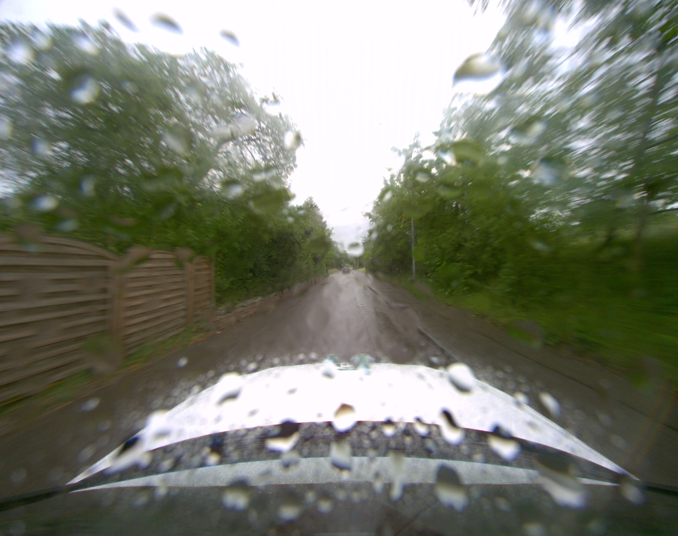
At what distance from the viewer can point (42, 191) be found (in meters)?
7.29

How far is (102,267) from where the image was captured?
3.73m

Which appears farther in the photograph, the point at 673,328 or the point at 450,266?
the point at 450,266

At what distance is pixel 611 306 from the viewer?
3909 millimetres

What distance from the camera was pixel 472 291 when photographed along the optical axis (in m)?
7.82

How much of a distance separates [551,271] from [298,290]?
12935 mm

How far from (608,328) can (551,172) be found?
2.33 meters

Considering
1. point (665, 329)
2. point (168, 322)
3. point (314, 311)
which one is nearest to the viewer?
point (665, 329)

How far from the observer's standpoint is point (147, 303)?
4.64m

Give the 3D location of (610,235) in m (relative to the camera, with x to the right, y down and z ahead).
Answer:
(5.17, -0.59, 4.92)

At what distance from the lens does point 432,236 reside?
10.4 metres

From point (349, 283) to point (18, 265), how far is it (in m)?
23.1

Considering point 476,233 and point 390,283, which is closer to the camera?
point 476,233

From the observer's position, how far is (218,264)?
277 inches

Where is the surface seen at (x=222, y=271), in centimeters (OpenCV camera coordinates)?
(-343, 15, 722)

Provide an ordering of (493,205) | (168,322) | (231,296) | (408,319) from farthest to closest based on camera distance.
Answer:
(231,296)
(408,319)
(493,205)
(168,322)

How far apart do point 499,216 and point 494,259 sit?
1.38m

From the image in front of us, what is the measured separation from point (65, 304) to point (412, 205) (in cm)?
1028

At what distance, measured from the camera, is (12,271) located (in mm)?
2755

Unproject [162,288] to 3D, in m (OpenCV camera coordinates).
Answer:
(-3.56, 0.42, 4.99)

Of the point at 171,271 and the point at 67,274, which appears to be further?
the point at 171,271

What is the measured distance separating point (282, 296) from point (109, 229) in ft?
23.5

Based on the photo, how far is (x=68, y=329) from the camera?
332 centimetres
